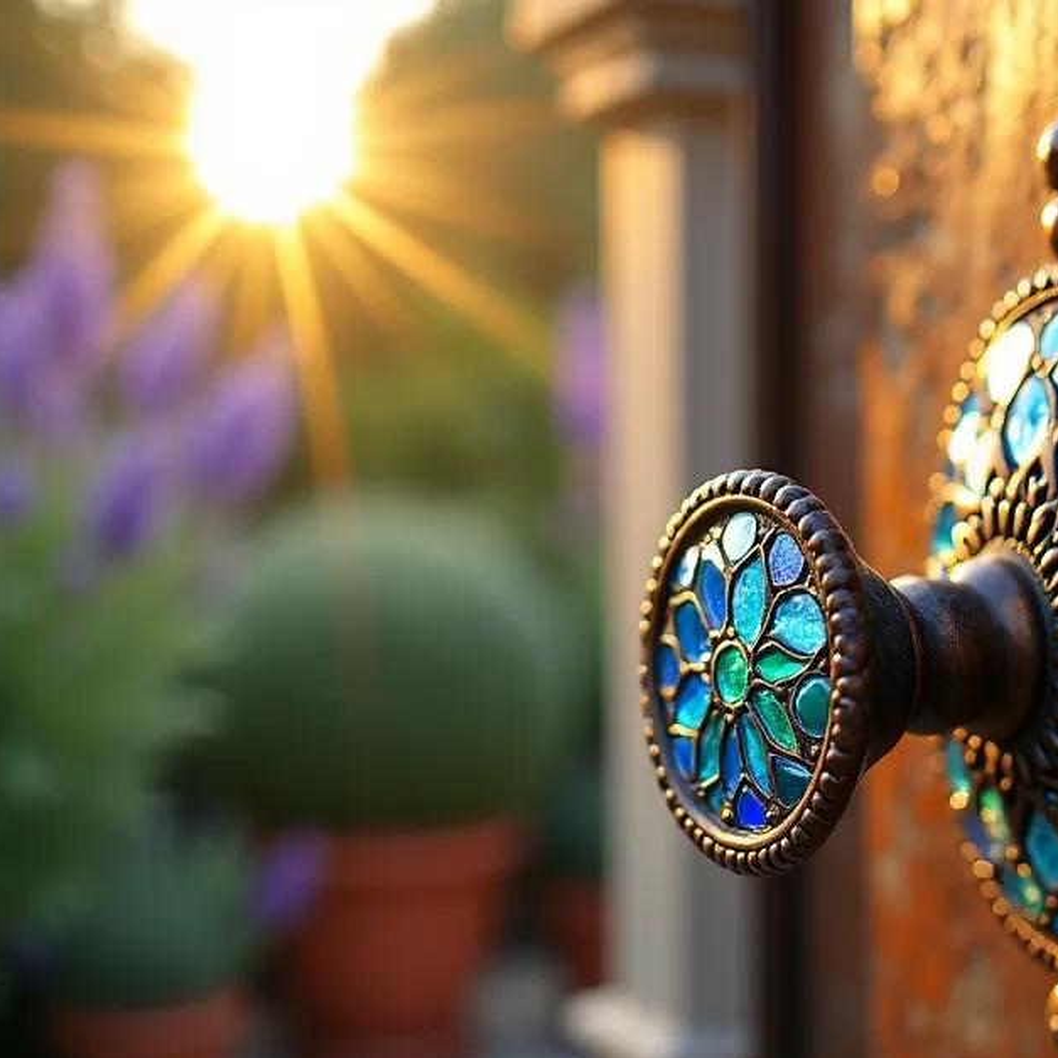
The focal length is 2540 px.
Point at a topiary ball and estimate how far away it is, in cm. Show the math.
Location: (390, 669)
Endpoints: (218, 687), (571, 652)
Span in pixels = √((571 - 218)² + (687 - 652)²) = 355 px
True span ≈ 38.4 cm
Distance = focal length × true span / span in pixels = 2540 × 38.4 / 355 = 274.7 cm
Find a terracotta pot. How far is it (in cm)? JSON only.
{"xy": [397, 949], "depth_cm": 268.1}
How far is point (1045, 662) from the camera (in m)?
1.302
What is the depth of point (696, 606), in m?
1.281
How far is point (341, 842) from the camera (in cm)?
269.1
